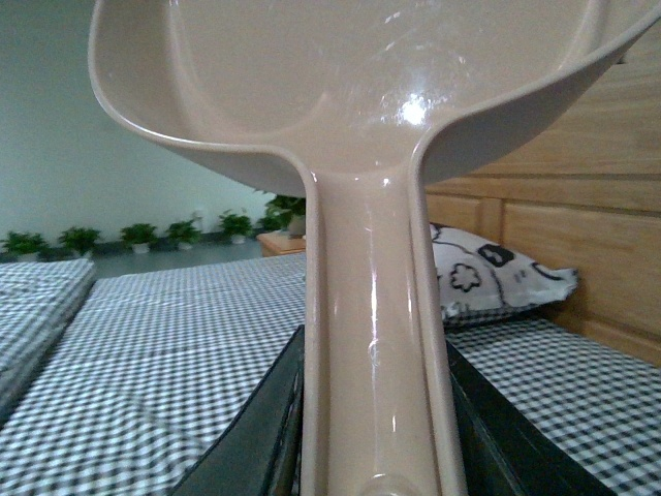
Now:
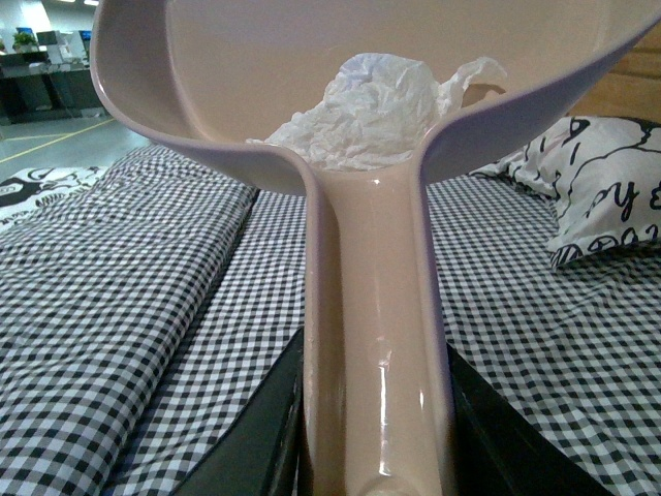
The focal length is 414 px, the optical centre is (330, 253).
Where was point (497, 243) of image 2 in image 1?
hidden
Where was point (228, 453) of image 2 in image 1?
on the gripper
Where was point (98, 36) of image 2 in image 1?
moved
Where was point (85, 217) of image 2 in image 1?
out of view
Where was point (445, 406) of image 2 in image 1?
on the gripper
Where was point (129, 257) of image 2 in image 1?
out of view
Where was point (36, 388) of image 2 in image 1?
out of view
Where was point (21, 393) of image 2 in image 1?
out of view
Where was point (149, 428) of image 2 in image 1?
out of view
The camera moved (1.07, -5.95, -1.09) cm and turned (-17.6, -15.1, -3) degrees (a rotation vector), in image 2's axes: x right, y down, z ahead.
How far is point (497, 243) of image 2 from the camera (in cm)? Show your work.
Same point in image 1: hidden, so can't triangulate
Depth ≈ 84.9 cm
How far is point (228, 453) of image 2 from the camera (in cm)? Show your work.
Same point in image 1: it moves with the camera, so can't triangulate
Depth ≈ 6.2 cm
